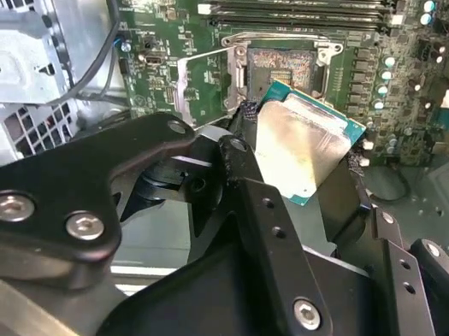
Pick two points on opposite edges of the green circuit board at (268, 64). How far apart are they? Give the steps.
Actual size ≈ 28.2 cm
Edge pixels: (120, 64), (444, 64)
Size in pixels = 444 - 120 = 324 px
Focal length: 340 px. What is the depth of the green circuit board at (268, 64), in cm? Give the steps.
Distance from the camera = focal length × actual size / size in pixels = 340 × 28.2 / 324 = 29.6 cm
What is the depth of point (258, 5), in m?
0.267
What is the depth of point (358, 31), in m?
0.278
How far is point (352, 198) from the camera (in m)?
0.130
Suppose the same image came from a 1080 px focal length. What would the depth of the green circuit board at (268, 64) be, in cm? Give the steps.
Distance from the camera = focal length × actual size / size in pixels = 1080 × 28.2 / 324 = 94.0 cm
